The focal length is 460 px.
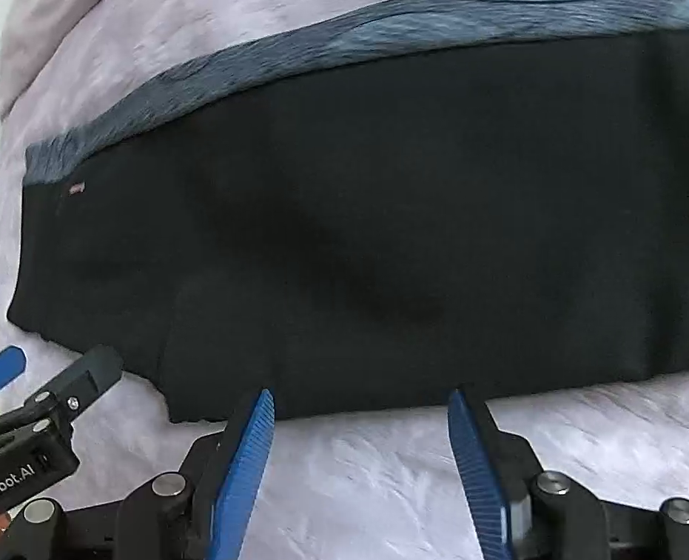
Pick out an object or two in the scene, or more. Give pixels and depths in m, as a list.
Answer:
- dark pants [445, 221]: 0.172 m

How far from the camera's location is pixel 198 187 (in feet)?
0.80

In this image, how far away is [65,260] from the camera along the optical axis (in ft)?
1.09

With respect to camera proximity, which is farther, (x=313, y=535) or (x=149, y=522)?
(x=313, y=535)

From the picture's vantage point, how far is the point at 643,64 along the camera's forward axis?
135mm

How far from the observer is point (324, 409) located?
193 millimetres

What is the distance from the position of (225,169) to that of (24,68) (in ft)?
1.42

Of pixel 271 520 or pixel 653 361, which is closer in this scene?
pixel 653 361

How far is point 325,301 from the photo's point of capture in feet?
0.66

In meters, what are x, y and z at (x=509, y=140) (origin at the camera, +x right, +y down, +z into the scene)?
(0.063, -0.054, 0.161)

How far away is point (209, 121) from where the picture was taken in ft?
0.78

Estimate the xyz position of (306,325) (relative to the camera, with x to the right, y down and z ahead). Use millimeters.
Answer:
(-17, 20, 204)

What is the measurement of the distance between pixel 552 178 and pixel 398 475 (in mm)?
134

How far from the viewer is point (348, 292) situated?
195 mm

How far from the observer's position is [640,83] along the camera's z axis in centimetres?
13.5

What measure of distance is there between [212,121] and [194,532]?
22.0 cm

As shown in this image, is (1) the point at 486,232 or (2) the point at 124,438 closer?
(1) the point at 486,232

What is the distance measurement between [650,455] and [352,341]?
5.16 inches
